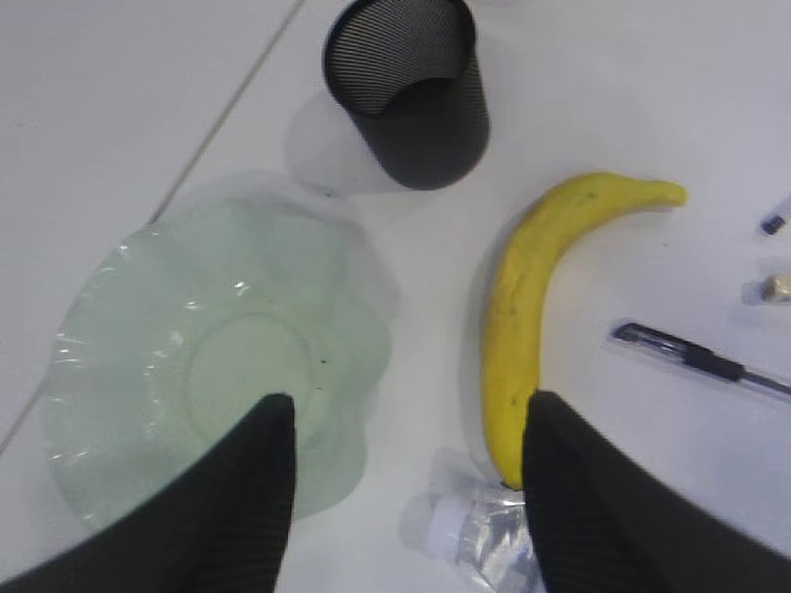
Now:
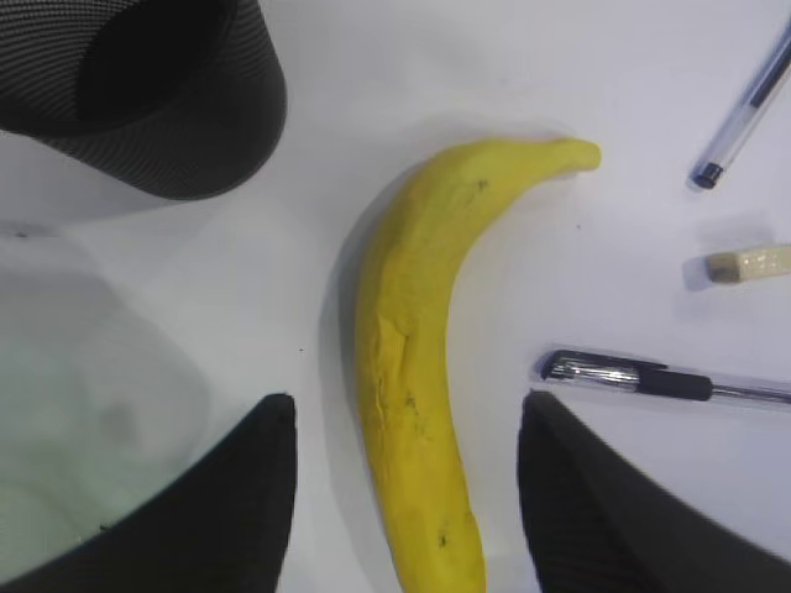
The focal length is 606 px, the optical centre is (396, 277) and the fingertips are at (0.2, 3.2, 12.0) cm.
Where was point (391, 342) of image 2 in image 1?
[510, 275]
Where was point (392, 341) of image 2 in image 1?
[511, 275]
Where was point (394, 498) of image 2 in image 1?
[490, 367]
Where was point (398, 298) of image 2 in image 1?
[521, 251]
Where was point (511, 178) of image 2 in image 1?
[614, 197]
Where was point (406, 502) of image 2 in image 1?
[496, 371]
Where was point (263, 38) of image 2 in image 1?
[478, 89]
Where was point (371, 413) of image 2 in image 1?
[489, 316]
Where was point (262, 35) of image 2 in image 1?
[478, 86]
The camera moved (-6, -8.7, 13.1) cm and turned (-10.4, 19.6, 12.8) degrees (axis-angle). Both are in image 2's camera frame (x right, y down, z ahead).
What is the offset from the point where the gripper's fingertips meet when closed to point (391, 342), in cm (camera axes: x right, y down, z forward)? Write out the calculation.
Match in image 1: (510, 275)
Lens distortion: small
Without the rotation = (510, 275) rotated by (10.4, -19.6, -12.8) degrees = (286, 162)
Disparity in y = 162 - 342 = -180 px
Pixels from centre = 162 - 277 = -115 px
Depth = (focal length * move down - pixels from centre * move ahead) / disparity = (606 * (-8.7) - (-115) * 13.1) / (-180) = (-5272.2 - (-1506.5)) / (-180) = -3765.7 / (-180) = 20.9 cm
Right of the camera = (x - centre x) * depth / focal length = (391 - 396) * 20.9 / 606 = -0.2 cm
Down from the camera = (y - centre y) * depth / focal length = (342 - 277) * 20.9 / 606 = 2.2 cm
From the fingertips = (right, down, depth) - fingertips = (-0.2, 2.2, 20.9) - (0.2, 3.2, 12.0) = (-0.4, -1.0, 8.9) cm
Between the fingers? no
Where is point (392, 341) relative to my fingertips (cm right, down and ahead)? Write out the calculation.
Match in image 1: (511, 275)
Lens distortion: small
Without the rotation = (511, 275) rotated by (10.4, -19.6, -12.8) degrees = (287, 161)
Disparity in y = 161 - 341 = -180 px
Pixels from centre = 161 - 277 = -116 px
Depth = (focal length * move down - pixels from centre * move ahead) / disparity = (606 * (-8.7) - (-116) * 13.1) / (-180) = (-5272.2 - (-1519.6)) / (-180) = -3752.6 / (-180) = 20.8 cm
Right of the camera = (x - centre x) * depth / focal length = (392 - 396) * 20.8 / 606 = -0.1 cm
Down from the camera = (y - centre y) * depth / focal length = (341 - 277) * 20.8 / 606 = 2.2 cm
From the fingertips = (right, down, depth) - fingertips = (-0.1, 2.2, 20.8) - (0.2, 3.2, 12.0) = (-0.3, -1.0, 8.8) cm
Between the fingers? no
